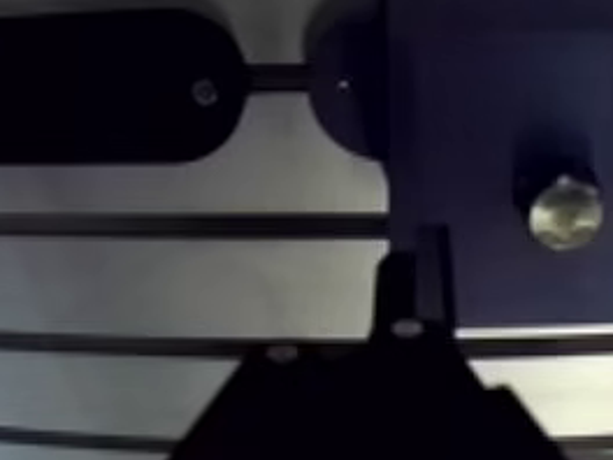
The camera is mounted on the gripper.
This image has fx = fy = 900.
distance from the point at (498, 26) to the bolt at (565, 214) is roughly 1.7 inches
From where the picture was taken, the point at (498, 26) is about 7.0 inches away.
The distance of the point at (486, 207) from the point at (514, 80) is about 1.2 inches.
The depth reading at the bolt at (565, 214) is 7.2 inches.
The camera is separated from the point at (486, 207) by 7.6 inches.
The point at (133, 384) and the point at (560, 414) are 6.2 inches apart.
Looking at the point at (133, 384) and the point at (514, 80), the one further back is the point at (133, 384).
